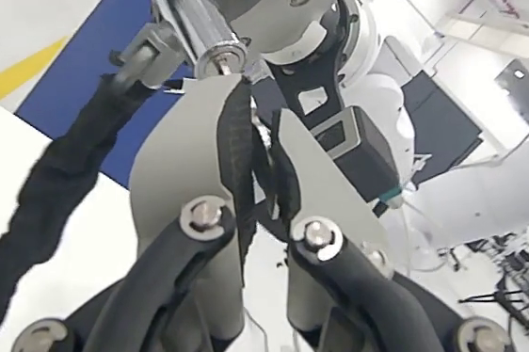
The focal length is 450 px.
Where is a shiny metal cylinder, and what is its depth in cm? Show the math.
Position in the image: (186, 6)
Edges: (178, 35), (219, 11)
Apparent size = √((219 - 178)² + (35 - 11)²) = 48 px
Actual size ≈ 1.5 cm
Depth = focal length × actual size / apparent size = 450 × 1.5 / 48 = 14.1 cm
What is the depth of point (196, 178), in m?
0.10
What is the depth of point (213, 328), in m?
0.09
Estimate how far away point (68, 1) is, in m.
3.22
